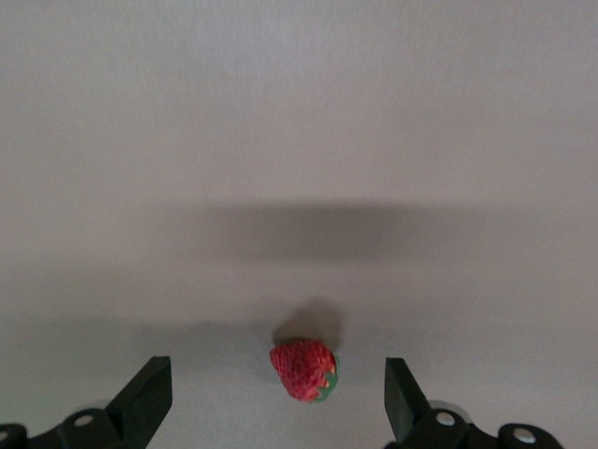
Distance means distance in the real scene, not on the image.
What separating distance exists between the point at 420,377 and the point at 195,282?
141 mm

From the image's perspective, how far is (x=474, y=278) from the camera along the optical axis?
19.3cm

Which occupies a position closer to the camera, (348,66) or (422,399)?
(422,399)

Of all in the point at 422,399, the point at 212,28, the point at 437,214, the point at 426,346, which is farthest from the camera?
the point at 426,346

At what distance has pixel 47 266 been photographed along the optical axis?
0.632ft

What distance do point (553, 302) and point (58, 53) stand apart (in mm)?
277

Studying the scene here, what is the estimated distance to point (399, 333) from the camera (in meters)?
0.204

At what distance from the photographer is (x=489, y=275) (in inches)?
7.58

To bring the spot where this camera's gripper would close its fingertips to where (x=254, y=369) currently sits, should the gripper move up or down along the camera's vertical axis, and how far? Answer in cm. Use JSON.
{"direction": "down", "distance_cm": 2.0}

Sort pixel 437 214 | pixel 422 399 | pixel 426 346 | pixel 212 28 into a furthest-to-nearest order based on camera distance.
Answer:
pixel 426 346, pixel 437 214, pixel 212 28, pixel 422 399

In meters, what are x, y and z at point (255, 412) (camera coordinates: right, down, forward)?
(-0.029, 0.113, 0.221)

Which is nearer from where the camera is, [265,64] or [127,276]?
[265,64]

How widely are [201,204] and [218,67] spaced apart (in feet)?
0.212

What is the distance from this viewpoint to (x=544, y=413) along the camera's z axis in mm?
219

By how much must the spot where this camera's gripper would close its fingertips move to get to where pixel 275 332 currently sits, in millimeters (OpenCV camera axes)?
(-5, -4, 40)

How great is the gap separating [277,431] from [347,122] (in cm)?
18.9

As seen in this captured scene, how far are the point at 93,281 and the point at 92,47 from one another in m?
0.117

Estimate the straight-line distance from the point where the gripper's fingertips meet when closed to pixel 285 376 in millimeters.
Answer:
30

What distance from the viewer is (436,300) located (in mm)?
197

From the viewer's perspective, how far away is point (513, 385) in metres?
0.213

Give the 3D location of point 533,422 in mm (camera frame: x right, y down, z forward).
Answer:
(143, 119, 221)

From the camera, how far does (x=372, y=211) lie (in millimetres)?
183

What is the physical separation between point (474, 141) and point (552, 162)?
4.1 centimetres

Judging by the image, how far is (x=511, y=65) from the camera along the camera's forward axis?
0.532 feet

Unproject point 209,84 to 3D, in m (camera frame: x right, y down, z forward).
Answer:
(-0.042, -0.066, 0.166)

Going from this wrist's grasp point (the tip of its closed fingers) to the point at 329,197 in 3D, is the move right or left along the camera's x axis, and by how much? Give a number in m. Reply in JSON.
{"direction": "right", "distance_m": 0.024}

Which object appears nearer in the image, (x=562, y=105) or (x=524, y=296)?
(x=562, y=105)
